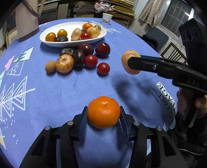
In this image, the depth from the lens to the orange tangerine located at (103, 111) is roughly 3.6 inches.
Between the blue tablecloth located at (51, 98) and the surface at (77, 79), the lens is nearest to the blue tablecloth located at (51, 98).
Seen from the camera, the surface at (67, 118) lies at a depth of 4.4 inches.
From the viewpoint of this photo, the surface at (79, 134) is 2.6 inches away.
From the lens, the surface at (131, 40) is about 13.4 inches away.
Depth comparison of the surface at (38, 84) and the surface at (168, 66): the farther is the surface at (38, 84).
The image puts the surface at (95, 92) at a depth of 5.8 inches.
